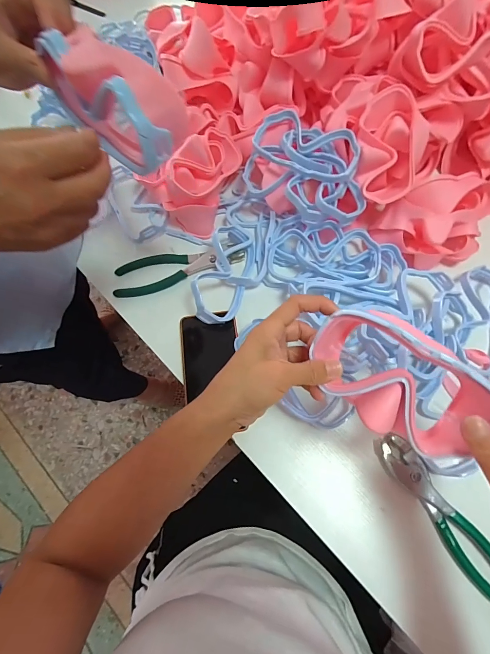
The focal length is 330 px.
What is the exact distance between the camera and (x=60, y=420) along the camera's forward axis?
48.75 inches

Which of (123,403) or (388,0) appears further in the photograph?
(123,403)

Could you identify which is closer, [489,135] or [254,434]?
[254,434]

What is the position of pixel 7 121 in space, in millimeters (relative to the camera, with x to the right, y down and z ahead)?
(-555, -480, 765)

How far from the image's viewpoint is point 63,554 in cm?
27.1

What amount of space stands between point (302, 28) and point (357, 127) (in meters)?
0.140

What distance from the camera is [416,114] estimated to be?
422 mm

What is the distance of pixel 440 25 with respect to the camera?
1.382 feet

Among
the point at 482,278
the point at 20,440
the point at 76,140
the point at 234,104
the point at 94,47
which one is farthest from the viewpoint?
the point at 20,440

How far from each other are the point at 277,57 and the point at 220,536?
2.201 feet

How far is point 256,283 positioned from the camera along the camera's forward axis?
47.4cm

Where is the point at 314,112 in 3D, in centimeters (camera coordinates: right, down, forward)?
(12.0, -36.9, 56.2)

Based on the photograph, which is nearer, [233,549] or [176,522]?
[233,549]

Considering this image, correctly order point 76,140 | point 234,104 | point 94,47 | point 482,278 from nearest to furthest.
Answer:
1. point 76,140
2. point 94,47
3. point 482,278
4. point 234,104

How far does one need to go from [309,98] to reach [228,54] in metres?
0.174

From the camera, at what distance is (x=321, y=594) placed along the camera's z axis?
388mm

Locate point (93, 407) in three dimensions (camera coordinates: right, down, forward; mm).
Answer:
(-579, 306, 1248)

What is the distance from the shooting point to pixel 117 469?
0.290 metres

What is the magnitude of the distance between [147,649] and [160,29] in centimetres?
90.4

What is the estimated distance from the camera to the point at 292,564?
0.407m

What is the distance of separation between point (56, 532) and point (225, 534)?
23.6cm

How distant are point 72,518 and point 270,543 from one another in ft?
0.855

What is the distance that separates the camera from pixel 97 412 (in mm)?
1240
